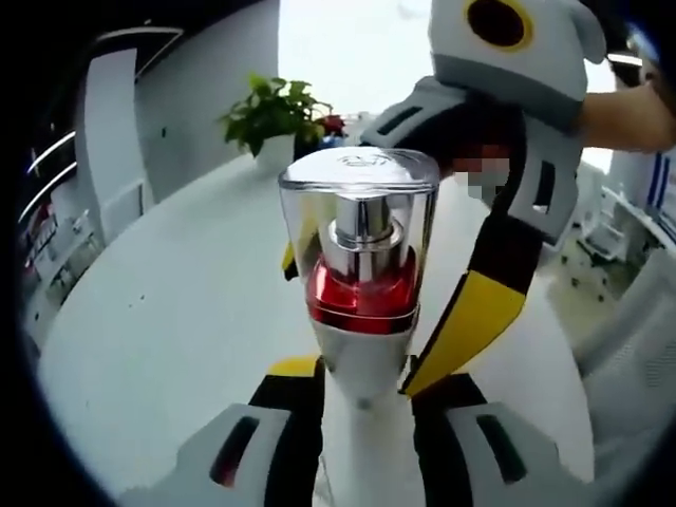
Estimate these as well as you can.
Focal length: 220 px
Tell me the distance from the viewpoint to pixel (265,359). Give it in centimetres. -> Pixel (265,359) sits about 18.1 cm away.
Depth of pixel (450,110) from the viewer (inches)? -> I'd say 3.2 in.
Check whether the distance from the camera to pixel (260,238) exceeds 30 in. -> No
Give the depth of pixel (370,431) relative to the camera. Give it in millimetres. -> Maybe 132 mm.
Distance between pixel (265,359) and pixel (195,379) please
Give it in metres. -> Somewhere around 0.083 m.
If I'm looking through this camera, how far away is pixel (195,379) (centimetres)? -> It's roughly 15.3 cm from the lens.
